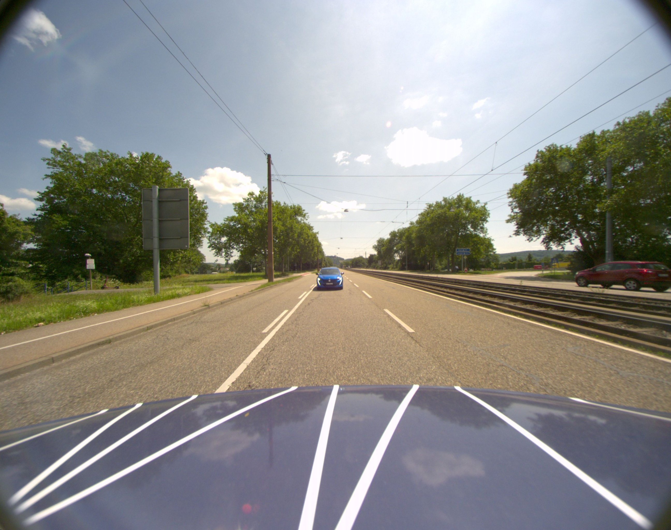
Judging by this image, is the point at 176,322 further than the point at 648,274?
No

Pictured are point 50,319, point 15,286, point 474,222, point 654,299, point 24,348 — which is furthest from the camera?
point 474,222

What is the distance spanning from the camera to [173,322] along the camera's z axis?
7.08 meters

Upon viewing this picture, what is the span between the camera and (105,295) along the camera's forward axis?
15.9 meters

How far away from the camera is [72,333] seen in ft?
20.0

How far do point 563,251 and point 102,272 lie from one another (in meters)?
55.6

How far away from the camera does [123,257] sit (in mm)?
25249

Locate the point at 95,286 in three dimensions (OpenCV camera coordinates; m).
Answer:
(-21.82, 1.74, 21.29)

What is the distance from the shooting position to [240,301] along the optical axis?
11661 mm

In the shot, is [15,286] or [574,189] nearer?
[15,286]

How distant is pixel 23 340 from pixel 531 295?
19332 millimetres

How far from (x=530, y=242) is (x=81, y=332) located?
1989 inches

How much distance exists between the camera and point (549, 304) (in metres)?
9.28

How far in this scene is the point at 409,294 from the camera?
13297mm

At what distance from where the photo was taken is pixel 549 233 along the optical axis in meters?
37.2

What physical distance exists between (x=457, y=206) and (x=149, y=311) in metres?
51.2

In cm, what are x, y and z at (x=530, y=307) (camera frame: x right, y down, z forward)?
(756, 155, 921)

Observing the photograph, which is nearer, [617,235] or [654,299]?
[654,299]

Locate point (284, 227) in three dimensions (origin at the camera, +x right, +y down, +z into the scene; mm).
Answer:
(-7418, -5690, 33406)

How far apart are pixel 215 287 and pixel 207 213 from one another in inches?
763

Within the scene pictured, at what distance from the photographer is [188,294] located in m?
13.3

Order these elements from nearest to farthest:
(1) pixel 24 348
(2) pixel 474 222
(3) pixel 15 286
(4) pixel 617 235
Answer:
(1) pixel 24 348 < (3) pixel 15 286 < (4) pixel 617 235 < (2) pixel 474 222

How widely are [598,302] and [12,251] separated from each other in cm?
2748
